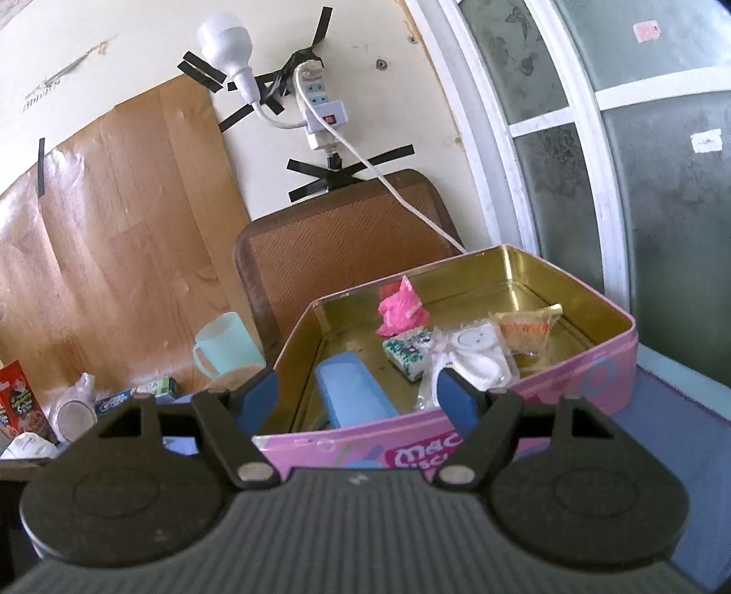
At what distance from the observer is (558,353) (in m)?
0.278

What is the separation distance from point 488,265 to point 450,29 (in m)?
0.449

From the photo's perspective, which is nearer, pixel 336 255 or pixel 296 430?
pixel 296 430

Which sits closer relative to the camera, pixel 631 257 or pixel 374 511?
pixel 374 511

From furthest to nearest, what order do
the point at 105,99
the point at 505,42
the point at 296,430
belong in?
the point at 105,99 > the point at 505,42 > the point at 296,430

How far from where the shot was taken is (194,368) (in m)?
0.560

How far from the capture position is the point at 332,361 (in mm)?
344

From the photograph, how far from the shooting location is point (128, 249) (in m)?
0.505

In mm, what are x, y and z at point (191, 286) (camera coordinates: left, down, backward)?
(281, -12, -544)

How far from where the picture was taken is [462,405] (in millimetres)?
104

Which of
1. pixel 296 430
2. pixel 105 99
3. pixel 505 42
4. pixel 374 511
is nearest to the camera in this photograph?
pixel 374 511

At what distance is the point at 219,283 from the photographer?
0.552 metres

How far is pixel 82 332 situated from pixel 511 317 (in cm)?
73.5

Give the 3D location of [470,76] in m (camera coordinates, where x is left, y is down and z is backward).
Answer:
(-0.209, -0.393, -0.500)

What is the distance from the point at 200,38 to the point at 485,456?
0.583m

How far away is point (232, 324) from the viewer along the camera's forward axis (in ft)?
1.563

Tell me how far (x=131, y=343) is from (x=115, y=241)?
0.634 feet

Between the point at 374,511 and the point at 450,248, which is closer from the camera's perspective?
the point at 374,511

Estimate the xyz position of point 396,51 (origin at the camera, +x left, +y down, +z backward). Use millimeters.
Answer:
(-78, -451, -517)

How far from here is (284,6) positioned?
1.520 feet

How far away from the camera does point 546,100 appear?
1.241ft

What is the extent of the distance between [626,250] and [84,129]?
0.879 meters

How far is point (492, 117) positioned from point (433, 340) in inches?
16.59
